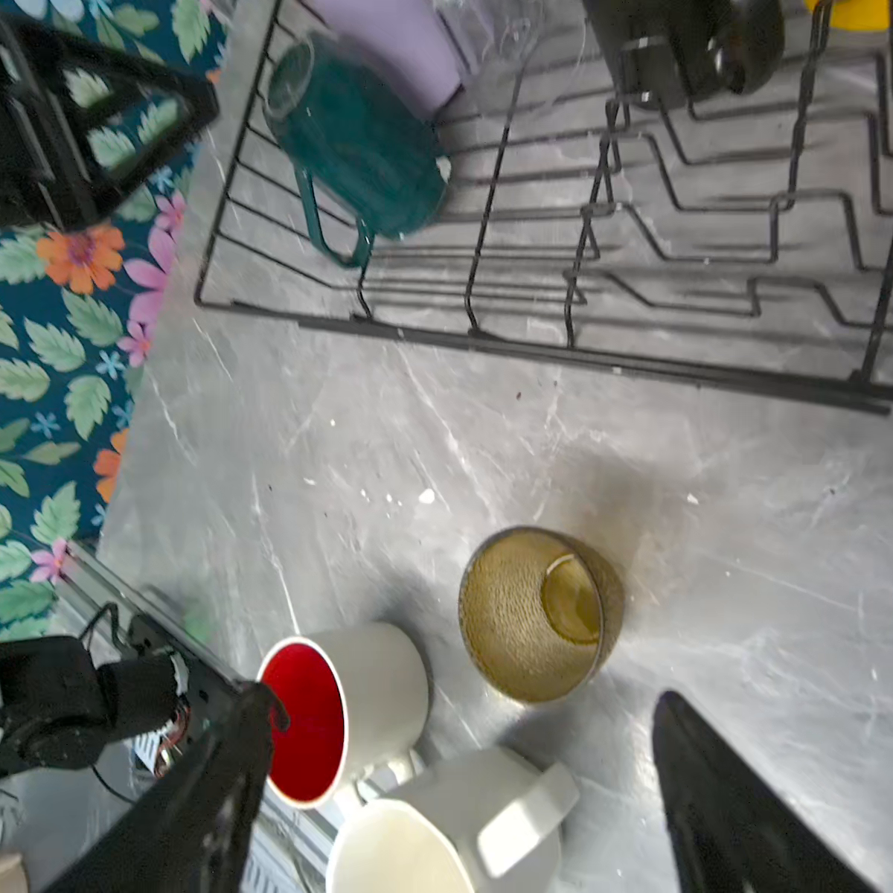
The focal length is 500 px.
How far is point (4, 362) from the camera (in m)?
0.594
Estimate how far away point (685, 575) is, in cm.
26.6
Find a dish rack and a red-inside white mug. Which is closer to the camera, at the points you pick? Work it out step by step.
Dish rack: pixel (854, 237), depth: about 24.7 cm
Red-inside white mug: pixel (343, 677), depth: about 28.1 cm
Compare the depths: 24.7 < 28.1
Closer to the camera: dish rack
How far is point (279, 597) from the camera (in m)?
0.432
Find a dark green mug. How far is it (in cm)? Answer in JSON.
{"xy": [343, 125], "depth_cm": 30.3}
